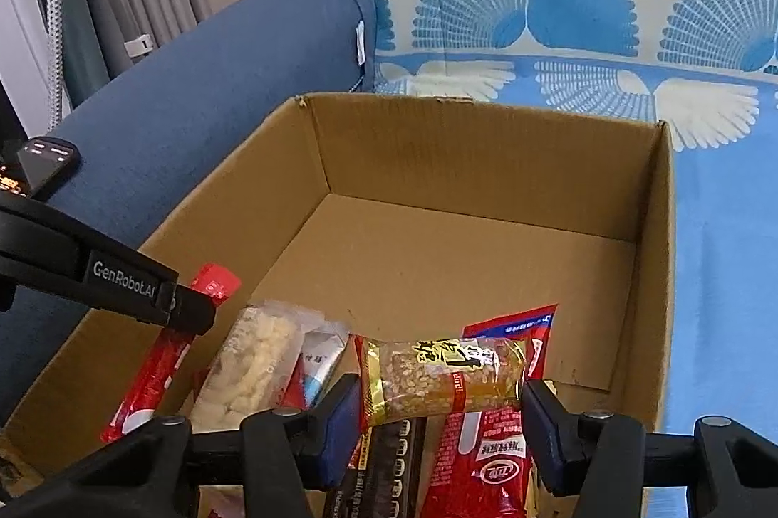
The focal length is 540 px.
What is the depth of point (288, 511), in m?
0.064
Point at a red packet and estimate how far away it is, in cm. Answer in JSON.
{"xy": [485, 470], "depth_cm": 23.8}
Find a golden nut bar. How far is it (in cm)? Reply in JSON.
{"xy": [442, 374], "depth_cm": 14.3}
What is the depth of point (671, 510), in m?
0.235
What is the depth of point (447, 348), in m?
0.149
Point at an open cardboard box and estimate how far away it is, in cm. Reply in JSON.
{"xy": [492, 143], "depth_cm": 36.5}
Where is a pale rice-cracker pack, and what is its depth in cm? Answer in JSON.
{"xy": [250, 363], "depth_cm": 27.9}
